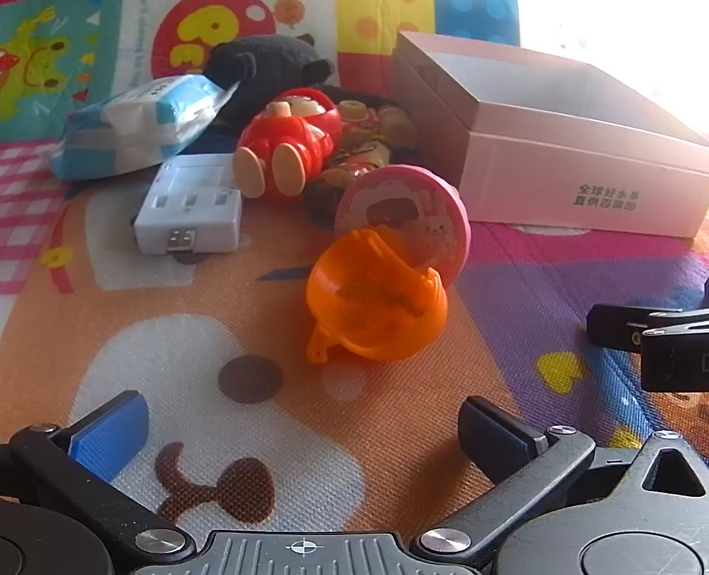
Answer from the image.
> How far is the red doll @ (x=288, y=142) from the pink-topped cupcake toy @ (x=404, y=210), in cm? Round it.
7 centimetres.
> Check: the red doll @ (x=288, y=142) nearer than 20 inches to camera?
Yes.
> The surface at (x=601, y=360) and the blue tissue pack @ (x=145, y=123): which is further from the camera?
The blue tissue pack @ (x=145, y=123).
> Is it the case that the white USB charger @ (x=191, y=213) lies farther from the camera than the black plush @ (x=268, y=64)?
No.
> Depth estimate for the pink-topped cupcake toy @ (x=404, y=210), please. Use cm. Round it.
19 centimetres.
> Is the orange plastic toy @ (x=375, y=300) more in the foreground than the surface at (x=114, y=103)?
Yes.
